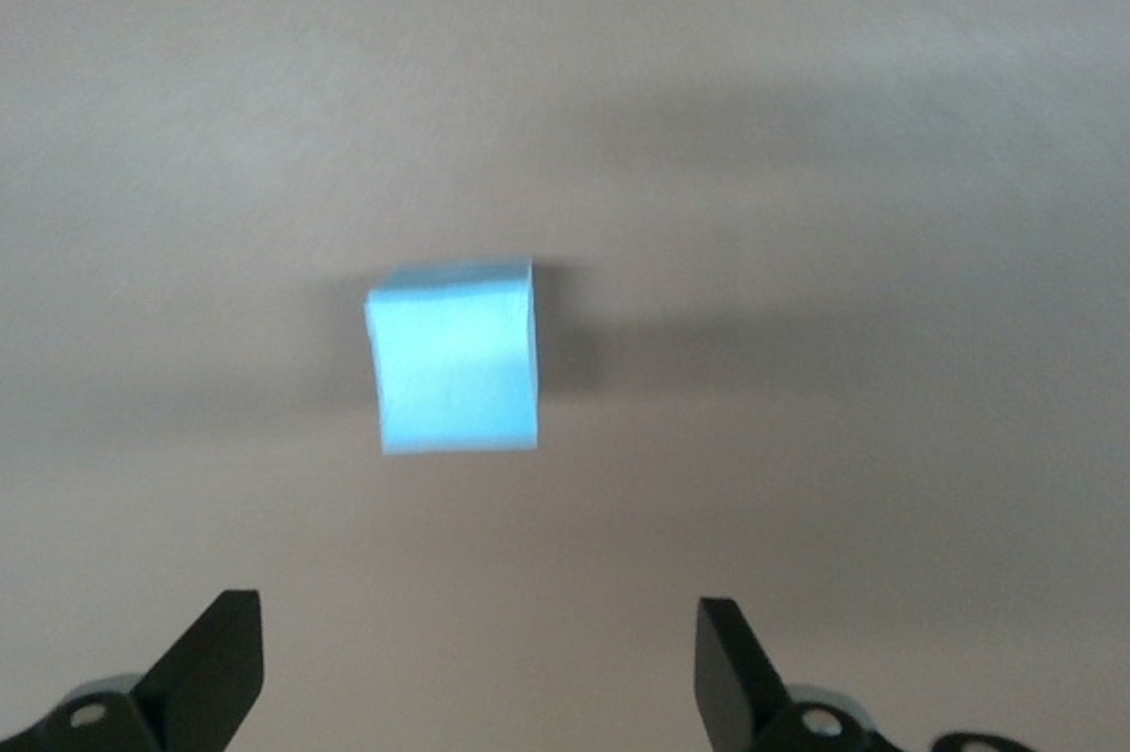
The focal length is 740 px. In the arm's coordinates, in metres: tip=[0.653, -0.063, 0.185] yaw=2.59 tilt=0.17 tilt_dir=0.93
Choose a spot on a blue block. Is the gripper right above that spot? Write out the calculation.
Blue block: at (456, 356)
Spot straight below the gripper: (503, 445)
Gap right in the picture ~ -0.016 m
Gap up in the picture ~ 0.035 m
Picture right, in the arm's axes = (cos(yaw), sin(yaw)) = (cos(2.59), sin(2.59)) = (-0.852, 0.524)
Picture up, in the arm's axes = (-sin(yaw), cos(yaw)) = (-0.524, -0.852)
Move = gap right * picture right + gap up * picture up = -0.016 * (-0.852, 0.524) + 0.035 * (-0.524, -0.852) = (-0.005, -0.038) m
Target = tip + move = (0.653, -0.063) + (-0.005, -0.038) = (0.648, -0.101) m
Distance to move = sqrt((-0.005)**2 + (-0.038)**2) = 0.038 m
Lined up (within 0.02 m)? 0.038 >= 0.02, so no
